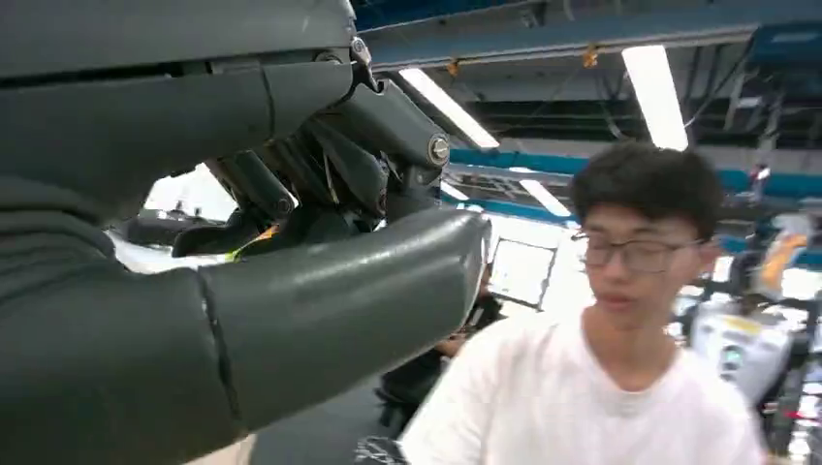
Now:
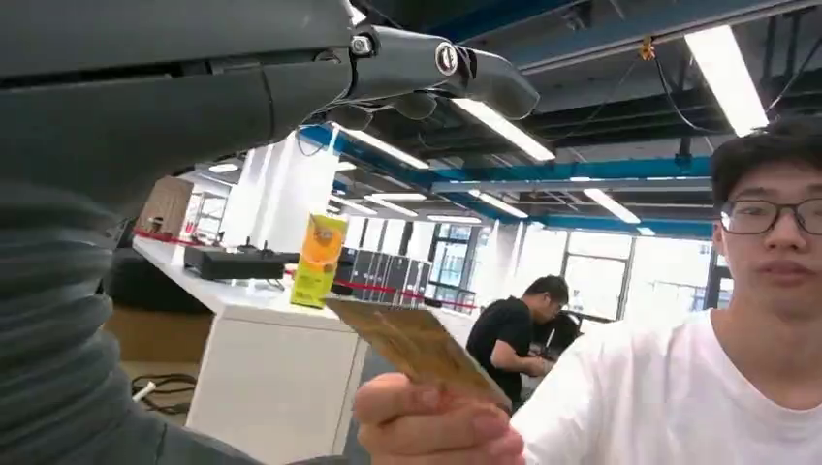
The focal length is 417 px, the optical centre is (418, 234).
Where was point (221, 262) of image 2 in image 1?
[149, 226]
